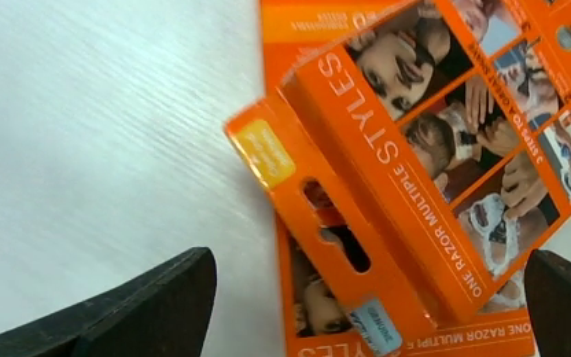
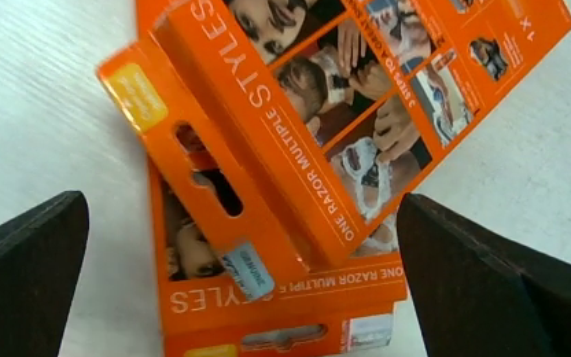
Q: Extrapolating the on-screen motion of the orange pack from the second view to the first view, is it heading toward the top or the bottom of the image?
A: The bottom.
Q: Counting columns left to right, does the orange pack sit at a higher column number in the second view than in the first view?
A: No.
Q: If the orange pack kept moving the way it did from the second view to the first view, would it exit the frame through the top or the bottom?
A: The bottom.
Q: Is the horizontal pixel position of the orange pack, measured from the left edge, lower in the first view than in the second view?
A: No.
